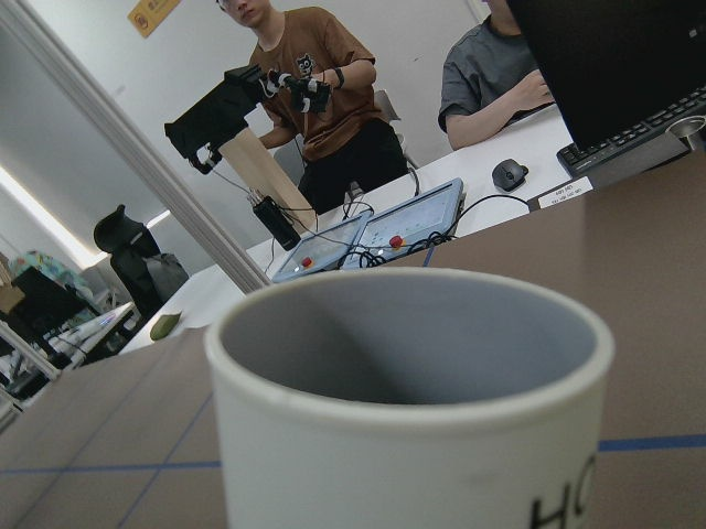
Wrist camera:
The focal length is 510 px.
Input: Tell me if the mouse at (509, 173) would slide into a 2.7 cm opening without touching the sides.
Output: No
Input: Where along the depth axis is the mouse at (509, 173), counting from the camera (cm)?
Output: 108.8 cm, roughly.
